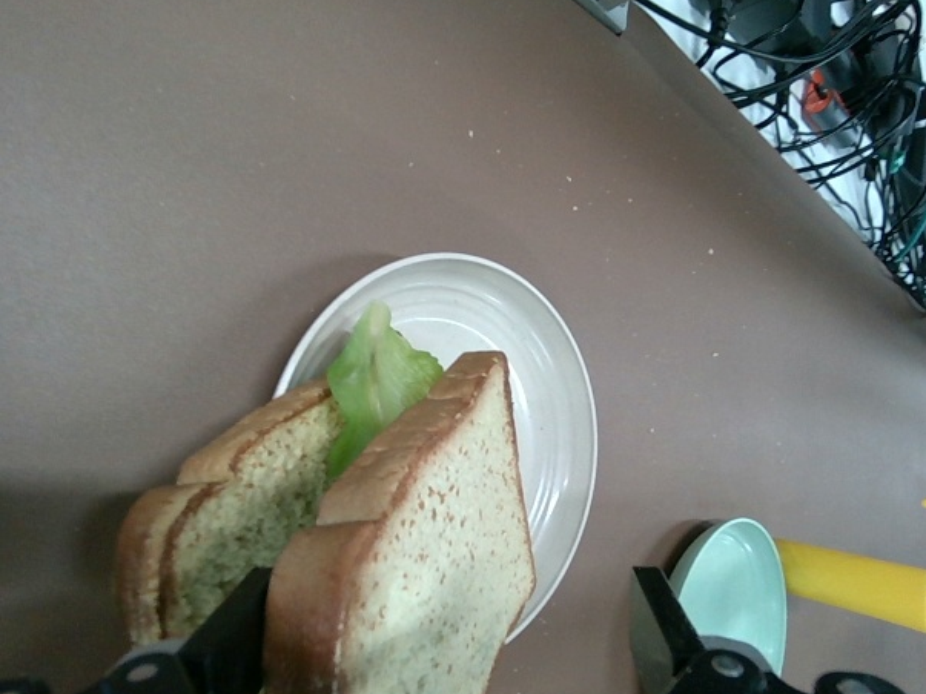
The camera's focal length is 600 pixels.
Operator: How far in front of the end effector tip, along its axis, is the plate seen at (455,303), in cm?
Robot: 14.1 cm.
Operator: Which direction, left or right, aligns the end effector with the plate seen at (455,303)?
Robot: Left.
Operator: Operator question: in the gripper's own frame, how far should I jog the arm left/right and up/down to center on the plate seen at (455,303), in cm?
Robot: 1.0 cm to the left / 7.6 cm up.
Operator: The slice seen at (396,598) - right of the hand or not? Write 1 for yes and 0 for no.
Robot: 0
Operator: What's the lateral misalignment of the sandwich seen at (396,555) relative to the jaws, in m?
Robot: 0.014 m to the left.
